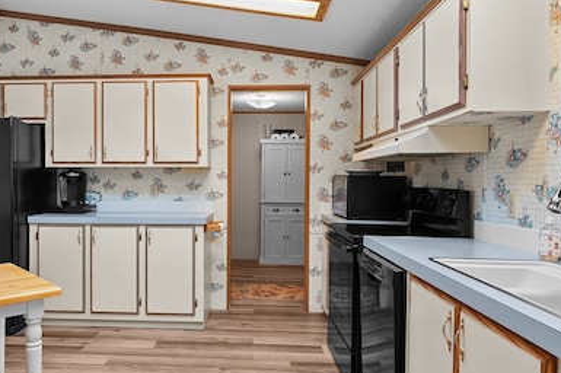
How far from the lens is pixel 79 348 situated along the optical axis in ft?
9.42

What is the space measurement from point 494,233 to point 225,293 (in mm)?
2446

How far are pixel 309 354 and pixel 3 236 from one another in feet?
8.27

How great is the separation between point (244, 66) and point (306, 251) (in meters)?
1.86

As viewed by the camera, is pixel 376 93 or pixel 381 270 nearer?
pixel 381 270

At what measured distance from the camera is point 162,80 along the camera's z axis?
11.7 feet

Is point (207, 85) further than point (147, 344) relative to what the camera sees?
Yes

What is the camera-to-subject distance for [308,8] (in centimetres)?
308

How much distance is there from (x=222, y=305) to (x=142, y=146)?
1.67 m

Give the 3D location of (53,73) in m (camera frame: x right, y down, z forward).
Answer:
(-2.20, -1.09, 3.82)

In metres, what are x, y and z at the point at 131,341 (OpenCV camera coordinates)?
(-1.14, 1.18, 3.06)

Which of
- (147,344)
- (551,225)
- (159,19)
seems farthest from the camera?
(159,19)

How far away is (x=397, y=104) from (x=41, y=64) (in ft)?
10.8

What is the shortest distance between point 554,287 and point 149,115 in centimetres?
305

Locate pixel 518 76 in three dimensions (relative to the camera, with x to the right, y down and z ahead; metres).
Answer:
(0.98, -0.46, 1.90)

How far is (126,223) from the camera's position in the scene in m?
3.31

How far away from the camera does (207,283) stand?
3657mm

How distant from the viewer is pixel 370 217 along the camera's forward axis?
133 inches

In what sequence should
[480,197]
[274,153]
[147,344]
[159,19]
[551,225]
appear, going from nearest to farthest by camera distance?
[551,225] → [480,197] → [147,344] → [159,19] → [274,153]

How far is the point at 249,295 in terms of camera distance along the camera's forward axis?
15.0 ft

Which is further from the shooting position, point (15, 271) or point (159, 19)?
point (159, 19)

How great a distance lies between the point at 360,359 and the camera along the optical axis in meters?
2.39

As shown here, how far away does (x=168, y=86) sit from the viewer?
357 centimetres
